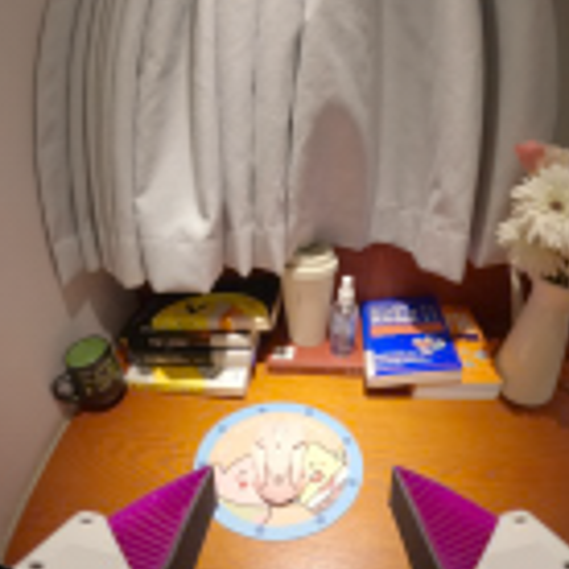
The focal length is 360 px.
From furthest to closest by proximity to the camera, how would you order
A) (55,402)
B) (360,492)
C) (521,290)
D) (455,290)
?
(455,290) > (521,290) > (55,402) > (360,492)

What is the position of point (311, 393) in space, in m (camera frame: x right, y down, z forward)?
(0.041, 0.166, 0.533)

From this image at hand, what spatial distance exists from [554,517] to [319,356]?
444mm

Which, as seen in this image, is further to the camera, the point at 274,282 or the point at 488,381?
the point at 274,282

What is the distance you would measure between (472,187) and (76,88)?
21.87 inches

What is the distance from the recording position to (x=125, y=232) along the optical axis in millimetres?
427

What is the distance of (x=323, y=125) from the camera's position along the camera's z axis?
41.4 cm

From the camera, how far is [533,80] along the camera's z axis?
34.9 centimetres

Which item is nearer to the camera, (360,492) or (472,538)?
(472,538)

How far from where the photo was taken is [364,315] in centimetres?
63.2

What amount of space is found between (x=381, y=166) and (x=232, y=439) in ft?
1.546

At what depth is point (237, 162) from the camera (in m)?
0.410

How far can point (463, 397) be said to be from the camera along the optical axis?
490mm

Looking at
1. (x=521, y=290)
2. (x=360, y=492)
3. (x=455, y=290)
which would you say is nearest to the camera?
(x=360, y=492)

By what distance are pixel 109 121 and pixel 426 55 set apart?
0.435 metres

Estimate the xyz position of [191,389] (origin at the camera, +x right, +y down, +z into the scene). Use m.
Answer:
(-0.147, 0.161, 0.535)

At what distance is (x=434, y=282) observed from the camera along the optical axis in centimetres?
64.2

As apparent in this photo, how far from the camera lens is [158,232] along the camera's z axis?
1.390ft

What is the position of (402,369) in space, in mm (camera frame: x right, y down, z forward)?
(170, 119, 493)

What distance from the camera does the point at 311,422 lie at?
0.478 meters

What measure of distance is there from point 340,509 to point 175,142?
1.567 feet

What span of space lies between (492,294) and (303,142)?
486 millimetres

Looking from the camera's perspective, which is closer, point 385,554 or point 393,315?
point 385,554
